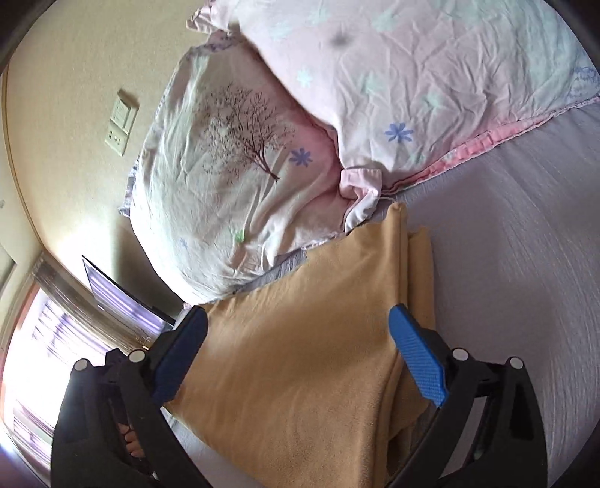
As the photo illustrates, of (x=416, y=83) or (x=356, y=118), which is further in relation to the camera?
(x=356, y=118)

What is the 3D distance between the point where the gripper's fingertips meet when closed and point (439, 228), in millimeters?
140

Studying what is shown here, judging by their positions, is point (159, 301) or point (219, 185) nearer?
point (219, 185)

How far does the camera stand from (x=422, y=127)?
0.167 meters

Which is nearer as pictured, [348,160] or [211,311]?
[348,160]

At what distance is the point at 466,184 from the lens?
0.174m

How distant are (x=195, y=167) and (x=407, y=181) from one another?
10.41 inches

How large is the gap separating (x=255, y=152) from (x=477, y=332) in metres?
0.280

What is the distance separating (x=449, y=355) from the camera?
0.067m

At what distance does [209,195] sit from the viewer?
29.1 cm

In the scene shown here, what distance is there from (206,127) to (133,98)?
32.2 cm

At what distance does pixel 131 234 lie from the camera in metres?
0.705

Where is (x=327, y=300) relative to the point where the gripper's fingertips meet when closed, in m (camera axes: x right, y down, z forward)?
(0.025, 0.015, 0.078)

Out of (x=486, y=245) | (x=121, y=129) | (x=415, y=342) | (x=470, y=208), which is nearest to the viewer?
(x=415, y=342)

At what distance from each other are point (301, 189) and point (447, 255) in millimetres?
180

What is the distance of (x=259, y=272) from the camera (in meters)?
0.360

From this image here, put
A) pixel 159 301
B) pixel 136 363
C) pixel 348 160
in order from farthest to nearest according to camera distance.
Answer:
pixel 159 301 > pixel 348 160 > pixel 136 363

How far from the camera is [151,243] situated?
16.17 inches

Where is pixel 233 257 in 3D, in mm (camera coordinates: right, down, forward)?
(-98, 20, 334)

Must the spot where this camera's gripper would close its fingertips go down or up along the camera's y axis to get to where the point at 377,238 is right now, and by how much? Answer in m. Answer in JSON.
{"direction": "up", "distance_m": 0.042}

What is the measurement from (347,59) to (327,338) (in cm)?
23.4

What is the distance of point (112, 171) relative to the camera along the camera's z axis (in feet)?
1.628

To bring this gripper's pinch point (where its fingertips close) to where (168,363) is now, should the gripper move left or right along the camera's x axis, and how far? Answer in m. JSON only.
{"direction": "left", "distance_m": 0.051}

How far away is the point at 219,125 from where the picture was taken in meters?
0.240

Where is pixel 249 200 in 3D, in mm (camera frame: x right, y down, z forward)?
(-64, -55, 286)

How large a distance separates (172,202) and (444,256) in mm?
352

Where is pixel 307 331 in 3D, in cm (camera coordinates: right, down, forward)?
(0.7, 8.0, 20.1)
